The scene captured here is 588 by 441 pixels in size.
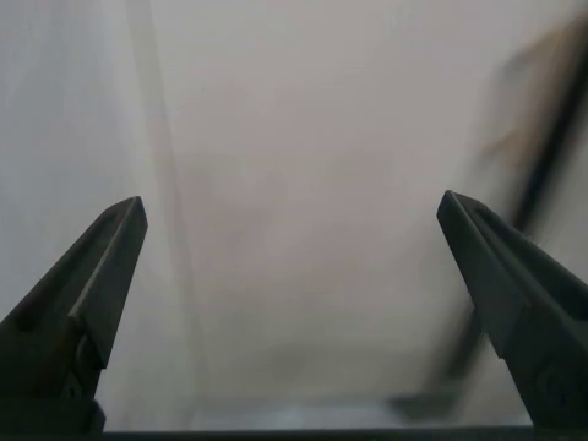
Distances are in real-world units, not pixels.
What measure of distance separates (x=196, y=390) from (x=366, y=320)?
307mm

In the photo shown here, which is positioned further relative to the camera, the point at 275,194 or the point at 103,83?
the point at 275,194

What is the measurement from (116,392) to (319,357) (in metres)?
0.34

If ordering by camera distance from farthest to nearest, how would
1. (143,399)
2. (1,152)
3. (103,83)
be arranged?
(143,399)
(103,83)
(1,152)

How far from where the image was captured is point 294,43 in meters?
0.35

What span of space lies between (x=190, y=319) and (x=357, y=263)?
240 mm

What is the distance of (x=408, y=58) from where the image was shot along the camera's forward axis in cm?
37.1

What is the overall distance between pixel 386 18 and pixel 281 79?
10.4cm

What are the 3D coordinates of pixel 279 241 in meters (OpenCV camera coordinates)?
(-0.018, 0.026, 0.477)

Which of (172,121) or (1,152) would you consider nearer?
(1,152)

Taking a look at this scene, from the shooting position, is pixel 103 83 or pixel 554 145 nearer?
pixel 103 83

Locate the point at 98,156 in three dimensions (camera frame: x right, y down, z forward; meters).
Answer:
(-0.165, -0.055, 0.321)

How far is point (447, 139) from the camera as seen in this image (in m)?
0.43

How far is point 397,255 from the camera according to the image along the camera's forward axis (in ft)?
1.69

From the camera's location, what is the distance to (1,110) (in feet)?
0.66

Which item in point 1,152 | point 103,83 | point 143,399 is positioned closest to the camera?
point 1,152

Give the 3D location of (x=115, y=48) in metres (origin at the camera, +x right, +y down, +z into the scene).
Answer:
(-0.155, -0.150, 0.332)

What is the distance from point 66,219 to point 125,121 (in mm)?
136

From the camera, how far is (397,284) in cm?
54.5

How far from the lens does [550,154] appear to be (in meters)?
0.45

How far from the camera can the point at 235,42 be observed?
342 millimetres

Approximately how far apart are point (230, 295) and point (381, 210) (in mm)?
223

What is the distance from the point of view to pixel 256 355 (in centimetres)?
60.1
